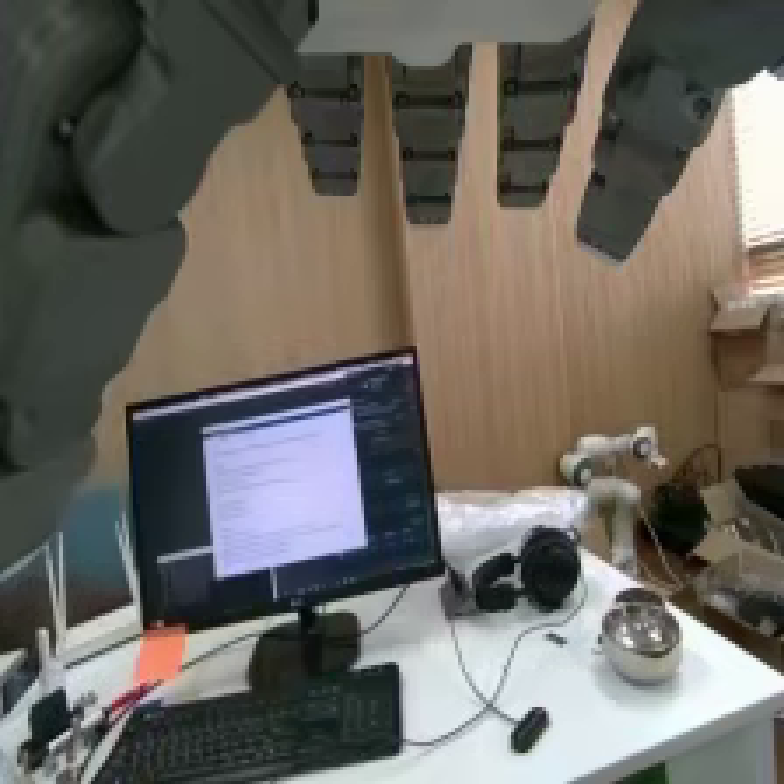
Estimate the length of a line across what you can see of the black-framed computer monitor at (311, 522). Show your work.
True size ≈ 54.1 cm
Edge pixels: (138, 545), (433, 506)
Size in the image = √((433 − 138)² + (545 − 506)²) = 298 px
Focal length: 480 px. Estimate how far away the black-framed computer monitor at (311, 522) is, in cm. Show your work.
Depth = focal length × true size ÷ size in the image = 480 × 54.1 ÷ 298 = 87.1 cm
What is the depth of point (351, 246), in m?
2.66
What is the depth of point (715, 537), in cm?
226.8
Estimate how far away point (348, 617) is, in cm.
96.6
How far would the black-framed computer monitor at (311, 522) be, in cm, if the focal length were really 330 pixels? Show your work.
Depth = focal length × true size ÷ size in the image = 330 × 54.1 ÷ 298 = 59.9 cm
